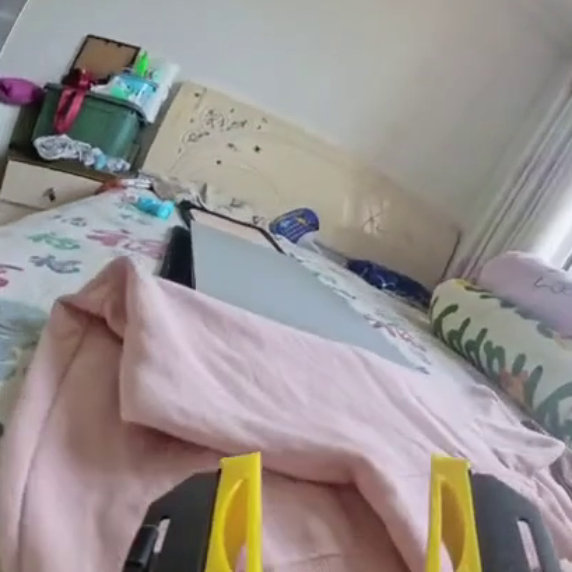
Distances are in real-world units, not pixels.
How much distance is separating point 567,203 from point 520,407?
4.871 ft

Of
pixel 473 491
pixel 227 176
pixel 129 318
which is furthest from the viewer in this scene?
pixel 227 176

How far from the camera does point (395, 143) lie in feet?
8.34

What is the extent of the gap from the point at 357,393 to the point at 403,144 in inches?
98.11

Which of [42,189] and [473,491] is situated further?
[42,189]

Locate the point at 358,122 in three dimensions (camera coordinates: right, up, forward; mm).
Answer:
(410, 1055, 2474)

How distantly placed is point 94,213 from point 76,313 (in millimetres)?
799

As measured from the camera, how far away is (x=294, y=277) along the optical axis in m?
1.21

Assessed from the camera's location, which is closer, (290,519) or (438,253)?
(290,519)

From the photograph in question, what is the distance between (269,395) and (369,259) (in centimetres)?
240.8

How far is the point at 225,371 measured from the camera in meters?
0.33

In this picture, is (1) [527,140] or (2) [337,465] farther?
(1) [527,140]

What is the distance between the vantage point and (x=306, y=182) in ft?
8.14

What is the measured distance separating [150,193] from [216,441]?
178.6 cm

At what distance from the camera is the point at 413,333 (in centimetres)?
131.5

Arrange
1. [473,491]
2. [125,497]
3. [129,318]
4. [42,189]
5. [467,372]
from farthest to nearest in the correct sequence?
[42,189] > [467,372] > [129,318] > [125,497] > [473,491]

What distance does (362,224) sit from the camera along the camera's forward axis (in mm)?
2609

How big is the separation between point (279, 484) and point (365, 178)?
8.277ft

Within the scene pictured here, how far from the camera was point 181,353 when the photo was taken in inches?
12.15

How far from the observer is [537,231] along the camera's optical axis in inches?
79.09

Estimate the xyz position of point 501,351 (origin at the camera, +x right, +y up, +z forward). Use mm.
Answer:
(743, -185, 1235)

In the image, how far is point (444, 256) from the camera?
9.080 ft

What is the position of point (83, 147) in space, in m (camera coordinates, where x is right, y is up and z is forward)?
(-0.951, 0.726, 1.805)
